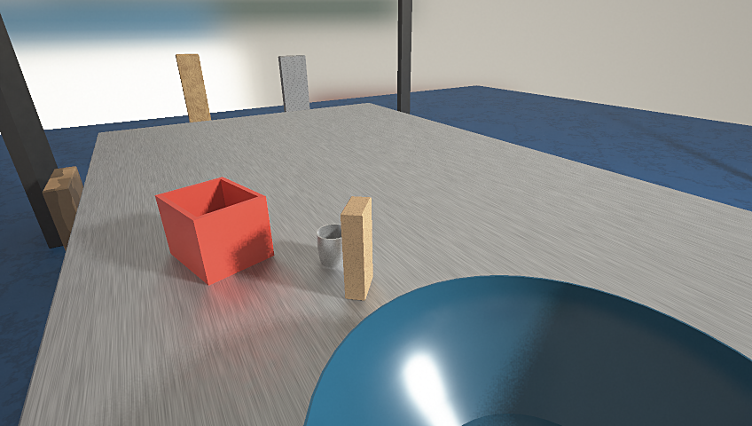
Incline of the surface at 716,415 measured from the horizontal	53°
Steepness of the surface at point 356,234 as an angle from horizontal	90°
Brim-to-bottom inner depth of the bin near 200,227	2.5 in
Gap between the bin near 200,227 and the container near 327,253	1.9 in
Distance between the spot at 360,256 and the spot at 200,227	5.7 in
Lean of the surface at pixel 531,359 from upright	44°
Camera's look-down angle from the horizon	25°
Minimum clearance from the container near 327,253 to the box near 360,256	0.8 in
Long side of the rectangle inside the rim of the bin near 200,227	3.0 in
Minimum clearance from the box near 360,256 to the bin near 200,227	3.8 in
